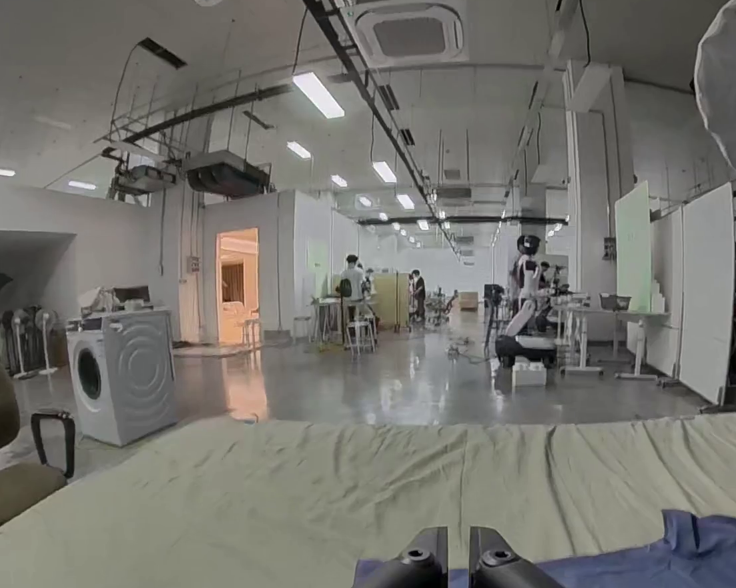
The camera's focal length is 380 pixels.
- shallower of the spot at pixel (x=202, y=147) and the spot at pixel (x=714, y=476): spot at pixel (x=714, y=476)
- the spot at pixel (x=403, y=269) depth from viewpoint (metres): 7.59
- depth to the spot at pixel (x=532, y=587) (metres): 0.06
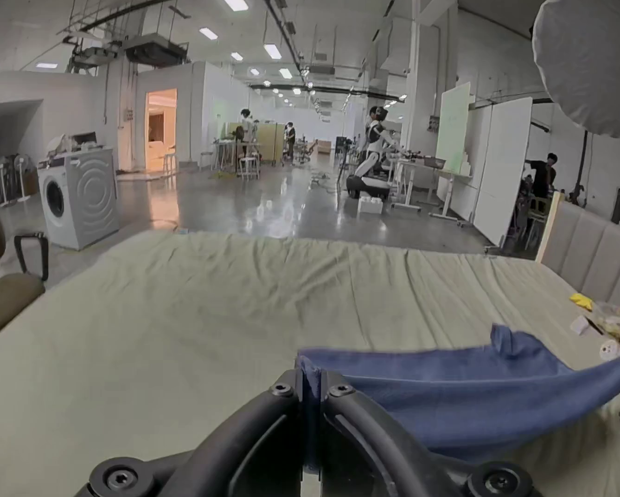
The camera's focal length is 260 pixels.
- shallower of the spot at pixel (x=237, y=272) and the spot at pixel (x=208, y=328): spot at pixel (x=208, y=328)
- the spot at pixel (x=142, y=169) depth from viewpoint (metres): 6.12
- depth to the spot at pixel (x=380, y=333) (metres): 0.56
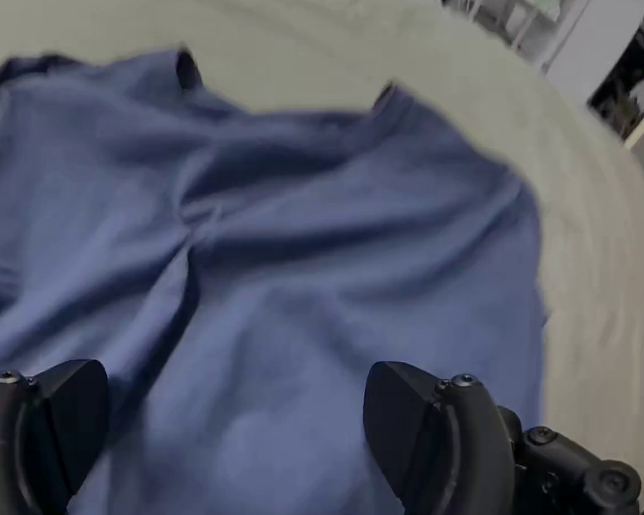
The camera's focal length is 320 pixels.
- shallower of the spot at pixel (x=418, y=35) and the spot at pixel (x=15, y=9): spot at pixel (x=15, y=9)
- the spot at pixel (x=197, y=192) depth from viewpoint (metres): 0.16
- depth to the spot at pixel (x=118, y=25) (metres): 0.18
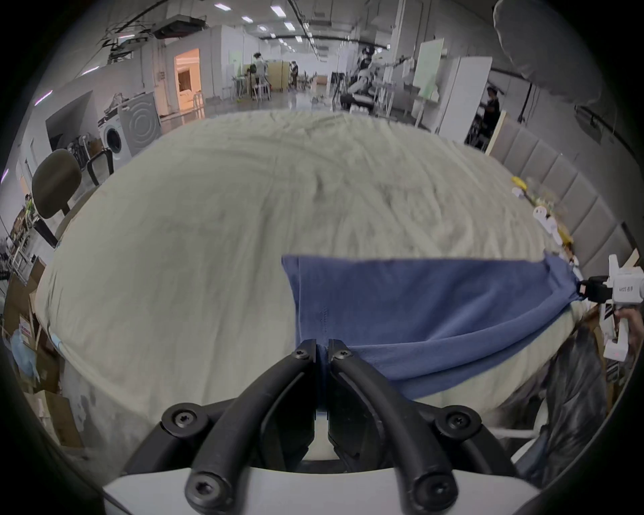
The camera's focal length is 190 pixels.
- shallower of the spot at pixel (x=396, y=289) and the spot at pixel (x=284, y=103): spot at pixel (x=396, y=289)
- the spot at pixel (x=290, y=255) depth from viewpoint (metres): 0.21
- depth to the spot at pixel (x=265, y=100) (metres): 3.72
